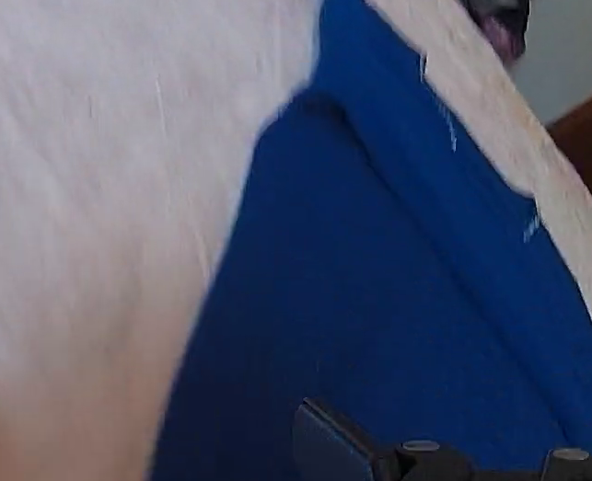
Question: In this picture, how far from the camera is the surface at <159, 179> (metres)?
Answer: 0.260 metres

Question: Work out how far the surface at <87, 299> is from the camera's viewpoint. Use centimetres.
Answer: 21.1 centimetres

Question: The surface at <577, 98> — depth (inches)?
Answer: 96.8 inches

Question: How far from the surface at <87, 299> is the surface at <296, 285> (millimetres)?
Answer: 108 millimetres

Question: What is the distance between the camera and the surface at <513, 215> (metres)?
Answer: 0.581 metres

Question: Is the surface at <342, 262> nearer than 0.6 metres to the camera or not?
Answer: yes

